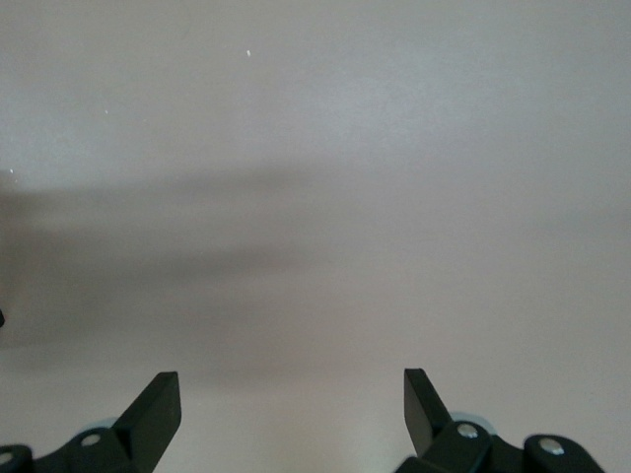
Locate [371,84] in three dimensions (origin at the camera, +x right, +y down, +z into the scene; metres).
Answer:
(0.066, -0.191, 0.473)

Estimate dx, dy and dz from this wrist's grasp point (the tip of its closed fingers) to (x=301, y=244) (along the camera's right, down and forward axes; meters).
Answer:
(-0.012, -0.050, 0.365)

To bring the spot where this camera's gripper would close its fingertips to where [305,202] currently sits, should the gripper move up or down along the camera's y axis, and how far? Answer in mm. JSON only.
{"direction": "up", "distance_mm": 107}

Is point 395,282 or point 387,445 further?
point 387,445

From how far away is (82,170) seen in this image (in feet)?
1.674

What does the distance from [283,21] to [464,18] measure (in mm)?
217

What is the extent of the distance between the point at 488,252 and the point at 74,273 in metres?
0.590

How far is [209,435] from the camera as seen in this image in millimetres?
615

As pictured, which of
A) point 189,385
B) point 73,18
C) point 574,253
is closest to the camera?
point 73,18

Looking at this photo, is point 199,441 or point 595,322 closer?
point 595,322

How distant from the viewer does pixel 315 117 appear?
485 mm

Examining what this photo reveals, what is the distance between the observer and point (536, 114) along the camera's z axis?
477 mm

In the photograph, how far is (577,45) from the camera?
45.5 centimetres

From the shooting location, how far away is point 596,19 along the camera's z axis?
1.470 ft

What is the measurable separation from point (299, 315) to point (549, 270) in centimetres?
35.8

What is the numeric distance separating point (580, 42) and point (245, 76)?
1.339ft

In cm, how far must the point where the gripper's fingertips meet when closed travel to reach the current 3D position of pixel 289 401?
47.5

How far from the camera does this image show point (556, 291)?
0.535m

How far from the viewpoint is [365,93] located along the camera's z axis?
0.476 m

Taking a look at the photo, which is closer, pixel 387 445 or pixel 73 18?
pixel 73 18

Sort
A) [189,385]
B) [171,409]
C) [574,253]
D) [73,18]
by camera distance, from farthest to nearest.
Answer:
[189,385] → [574,253] → [73,18] → [171,409]

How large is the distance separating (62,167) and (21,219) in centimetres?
10.2

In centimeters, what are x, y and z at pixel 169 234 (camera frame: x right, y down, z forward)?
(-20.7, -0.6, 53.0)

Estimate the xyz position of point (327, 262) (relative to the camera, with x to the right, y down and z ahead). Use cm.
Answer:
(1.4, 3.4, 53.4)

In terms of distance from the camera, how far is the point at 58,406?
60.9 cm

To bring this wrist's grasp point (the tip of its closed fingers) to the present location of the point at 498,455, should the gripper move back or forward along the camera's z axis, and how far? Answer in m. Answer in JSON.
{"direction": "back", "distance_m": 0.065}

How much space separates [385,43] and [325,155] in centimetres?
15.2
